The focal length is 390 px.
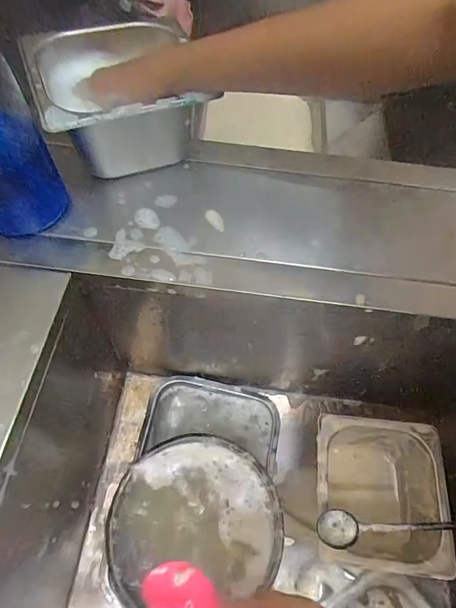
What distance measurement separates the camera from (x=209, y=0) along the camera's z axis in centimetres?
81.4

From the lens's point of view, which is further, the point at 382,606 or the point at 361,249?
the point at 382,606

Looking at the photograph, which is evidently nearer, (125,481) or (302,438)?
(125,481)

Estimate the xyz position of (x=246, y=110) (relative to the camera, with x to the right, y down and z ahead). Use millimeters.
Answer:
(20, -207, 413)

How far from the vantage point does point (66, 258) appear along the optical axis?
1.325 ft

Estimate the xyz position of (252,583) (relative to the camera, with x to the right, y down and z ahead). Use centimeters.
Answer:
(3.2, 35.3, 49.0)

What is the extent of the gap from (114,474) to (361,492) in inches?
14.94

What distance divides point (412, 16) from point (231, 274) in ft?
0.85

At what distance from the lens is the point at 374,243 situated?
42.9 centimetres

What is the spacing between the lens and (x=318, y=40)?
0.30 m

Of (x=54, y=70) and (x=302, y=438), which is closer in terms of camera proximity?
(x=54, y=70)

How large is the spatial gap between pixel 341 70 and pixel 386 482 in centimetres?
55.8

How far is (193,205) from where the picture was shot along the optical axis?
447 millimetres

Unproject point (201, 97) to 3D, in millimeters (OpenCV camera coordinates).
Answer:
(-27, -209, 392)

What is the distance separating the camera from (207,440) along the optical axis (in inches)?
21.67

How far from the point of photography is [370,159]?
49.2 centimetres

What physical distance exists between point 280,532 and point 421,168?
1.623 ft

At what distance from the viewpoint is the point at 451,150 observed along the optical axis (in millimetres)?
476

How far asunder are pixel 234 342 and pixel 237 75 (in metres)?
0.32

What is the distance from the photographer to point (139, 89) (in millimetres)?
413

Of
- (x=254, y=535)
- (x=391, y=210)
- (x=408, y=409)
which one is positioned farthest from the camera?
(x=408, y=409)

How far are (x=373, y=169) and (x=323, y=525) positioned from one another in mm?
449

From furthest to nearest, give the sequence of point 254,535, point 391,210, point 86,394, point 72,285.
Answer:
point 86,394, point 254,535, point 391,210, point 72,285
